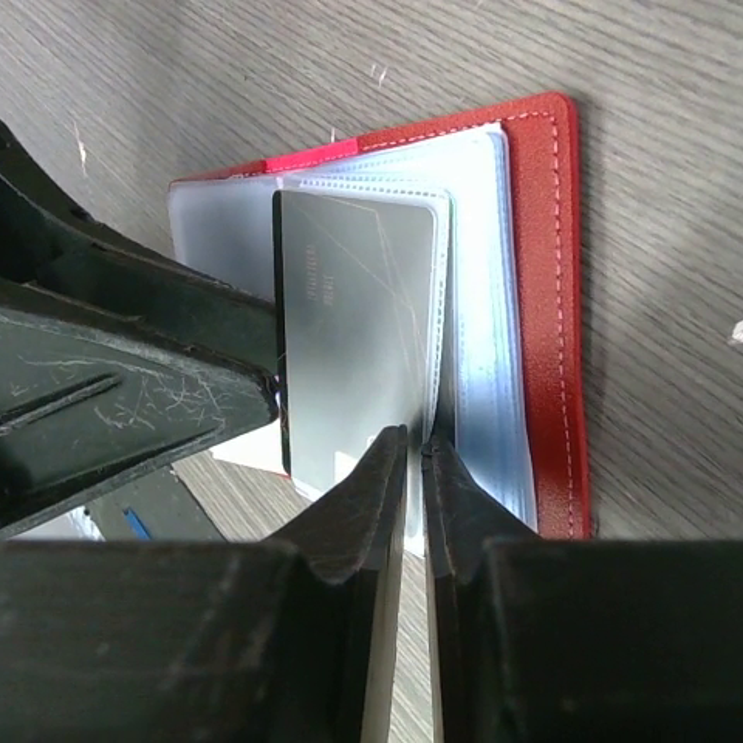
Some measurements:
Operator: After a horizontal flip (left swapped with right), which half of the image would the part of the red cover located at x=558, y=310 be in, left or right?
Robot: Left.
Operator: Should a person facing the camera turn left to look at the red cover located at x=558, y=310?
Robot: Yes.
